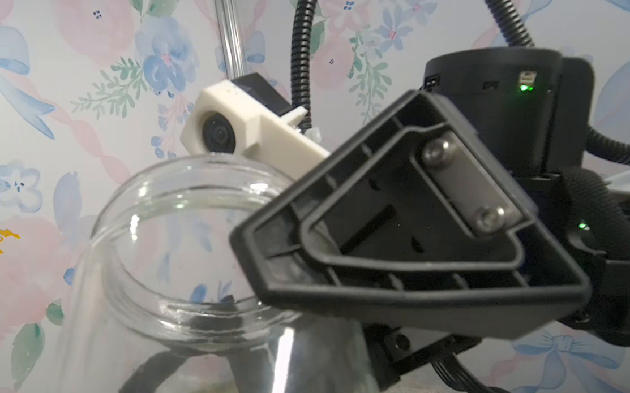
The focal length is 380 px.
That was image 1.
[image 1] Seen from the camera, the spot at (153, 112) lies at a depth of six hundred ninety millimetres.
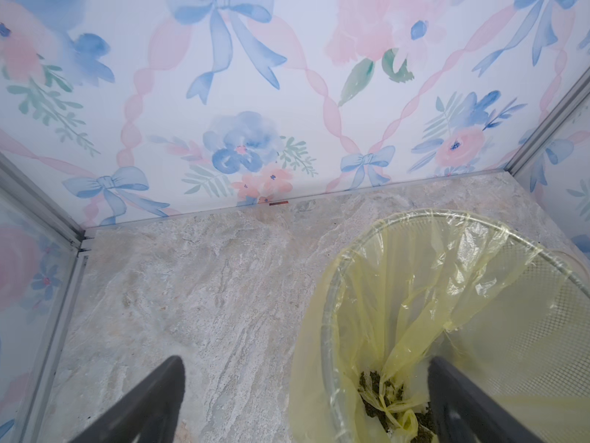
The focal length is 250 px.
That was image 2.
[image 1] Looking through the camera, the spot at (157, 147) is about six hundred ninety-three millimetres away.
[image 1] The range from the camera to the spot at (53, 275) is five hundred six millimetres.
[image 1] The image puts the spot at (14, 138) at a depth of four hundred seventy-four millimetres.
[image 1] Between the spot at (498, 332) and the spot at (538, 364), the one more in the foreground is the spot at (498, 332).
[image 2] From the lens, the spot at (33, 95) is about three hundred eighty-one millimetres away.
